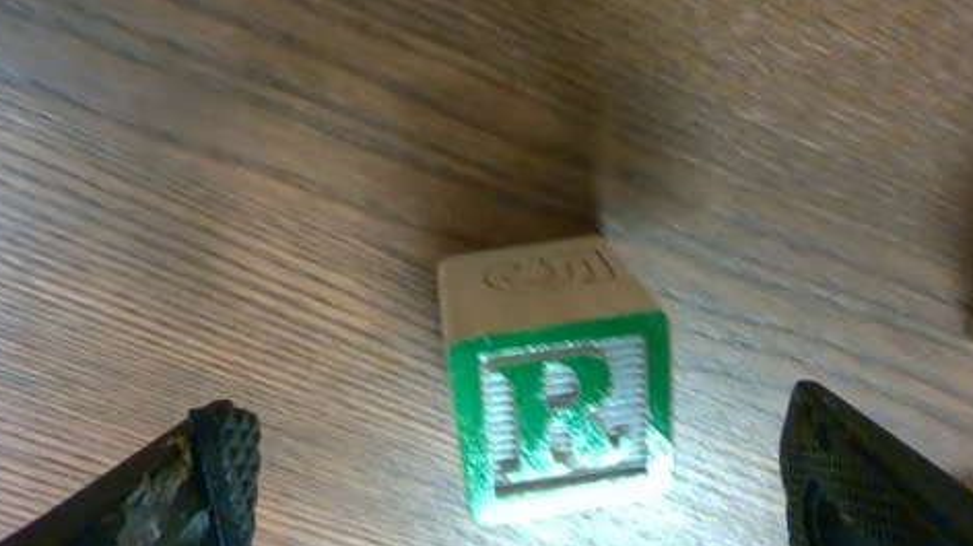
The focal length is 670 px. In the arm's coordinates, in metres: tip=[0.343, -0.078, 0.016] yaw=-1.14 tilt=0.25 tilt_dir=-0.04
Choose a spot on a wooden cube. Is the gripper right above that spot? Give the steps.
Wooden cube: pixel (553, 322)
Going straight down, the gripper lands at: (490, 438)
Offset right in the picture ≈ 0.008 m
Offset up in the picture ≈ 0.018 m
Picture right, in the arm's axes = (cos(yaw), sin(yaw)) = (cos(-1.14), sin(-1.14)) = (0.418, -0.909)
Picture up, in the arm's axes = (-sin(yaw), cos(yaw)) = (0.909, 0.418)
Move = offset right * picture right + offset up * picture up = 0.008 * (0.418, -0.909) + 0.018 * (0.909, 0.418) = (0.020, 0.000) m
Goal = tip + move = (0.343, -0.078) + (0.020, 0.000) = (0.363, -0.078) m
Length of the move = sqrt(0.020^2 + 0.000^2) = 0.02000 m
Lined up (within 0.02 m)? 0.02000 >= 0.02, so no
